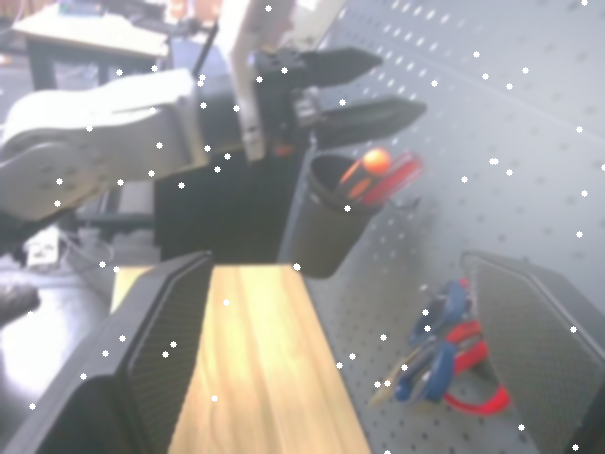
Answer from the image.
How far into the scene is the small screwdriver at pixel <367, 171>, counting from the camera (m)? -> 0.298 m
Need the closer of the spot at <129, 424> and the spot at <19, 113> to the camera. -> the spot at <129, 424>
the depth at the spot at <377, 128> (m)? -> 0.272 m
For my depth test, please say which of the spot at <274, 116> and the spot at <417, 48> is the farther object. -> the spot at <417, 48>
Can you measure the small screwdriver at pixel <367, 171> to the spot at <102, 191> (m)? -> 0.194 m
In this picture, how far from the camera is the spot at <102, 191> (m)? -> 0.250 m
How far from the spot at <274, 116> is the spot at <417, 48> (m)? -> 0.218 m
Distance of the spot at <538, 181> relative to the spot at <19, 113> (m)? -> 0.335 m
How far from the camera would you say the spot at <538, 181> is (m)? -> 0.254 m
